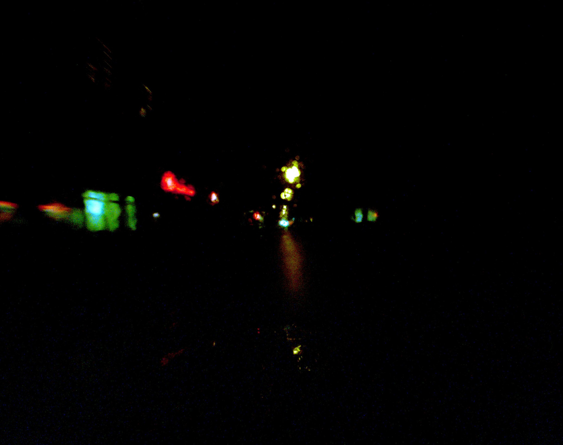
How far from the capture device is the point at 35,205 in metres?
5.73

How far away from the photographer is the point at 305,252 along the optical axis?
9.98m

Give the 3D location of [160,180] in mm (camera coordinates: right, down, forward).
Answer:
(-7169, -2598, 11579)

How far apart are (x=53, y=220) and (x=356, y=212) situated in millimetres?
25191

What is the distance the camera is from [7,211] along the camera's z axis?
6785 mm

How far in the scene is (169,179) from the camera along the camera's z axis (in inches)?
484

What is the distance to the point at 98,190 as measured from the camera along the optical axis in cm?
950

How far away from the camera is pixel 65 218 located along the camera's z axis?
8.35 metres

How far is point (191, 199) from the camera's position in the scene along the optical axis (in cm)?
1540

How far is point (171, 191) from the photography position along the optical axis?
41.6 feet

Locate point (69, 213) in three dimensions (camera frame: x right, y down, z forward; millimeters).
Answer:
(-9428, -494, 8733)

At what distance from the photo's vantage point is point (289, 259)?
855 centimetres

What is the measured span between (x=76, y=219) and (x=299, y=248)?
10.7 m

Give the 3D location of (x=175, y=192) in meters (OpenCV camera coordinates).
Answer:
(-7.13, -2.12, 13.12)
